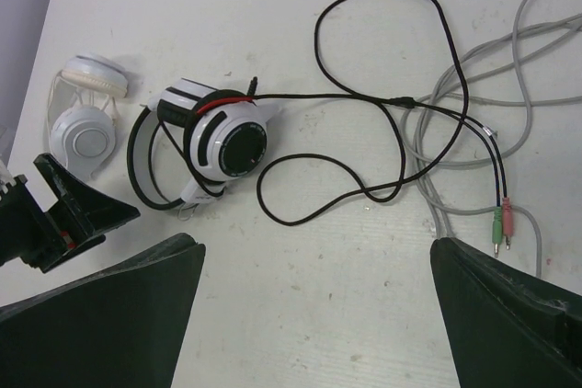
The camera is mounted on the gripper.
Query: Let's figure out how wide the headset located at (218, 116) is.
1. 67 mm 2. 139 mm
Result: 2.
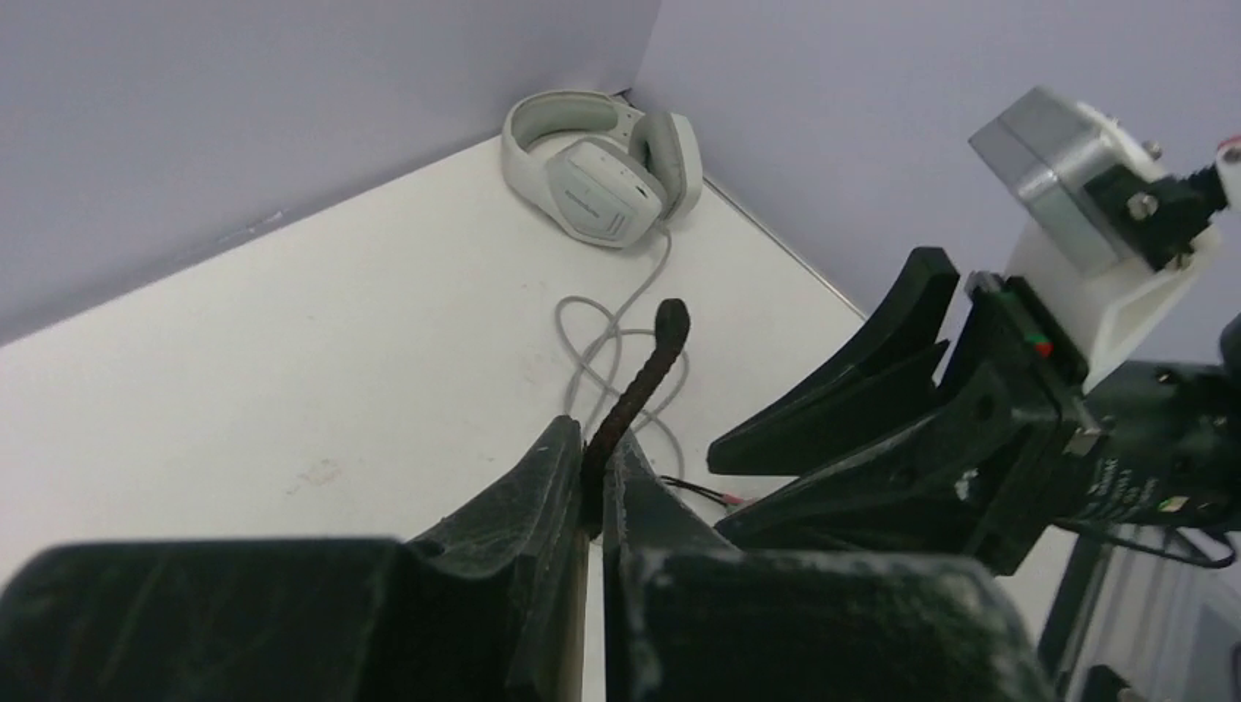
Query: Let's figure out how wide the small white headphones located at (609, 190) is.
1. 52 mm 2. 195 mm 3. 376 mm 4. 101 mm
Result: 2.
